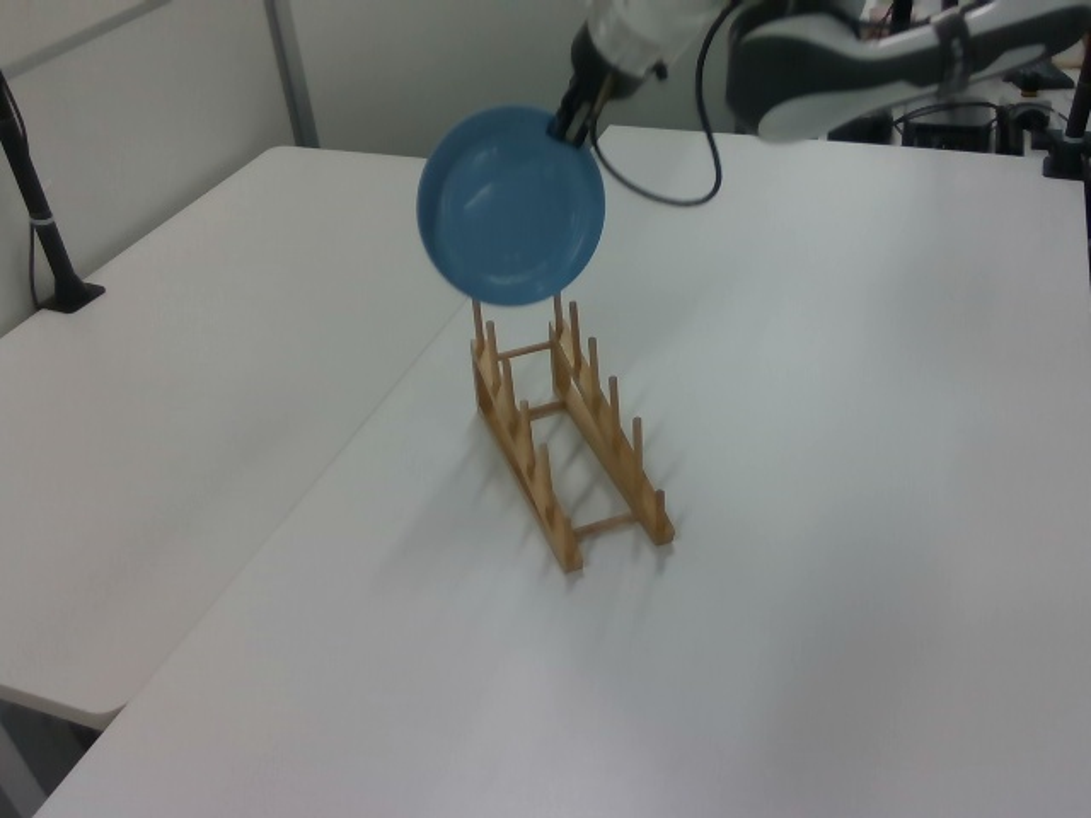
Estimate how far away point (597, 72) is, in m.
0.896
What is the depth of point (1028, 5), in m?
0.733
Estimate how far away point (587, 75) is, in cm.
90.8
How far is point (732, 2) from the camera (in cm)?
81.0
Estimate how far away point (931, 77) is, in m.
0.766
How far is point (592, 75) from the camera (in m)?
0.903
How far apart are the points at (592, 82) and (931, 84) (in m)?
0.285
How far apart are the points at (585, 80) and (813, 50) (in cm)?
22.6
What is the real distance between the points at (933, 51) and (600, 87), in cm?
28.3
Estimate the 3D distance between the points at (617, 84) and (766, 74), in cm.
17.3
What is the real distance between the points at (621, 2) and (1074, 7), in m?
0.326
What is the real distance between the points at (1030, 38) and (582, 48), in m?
0.354
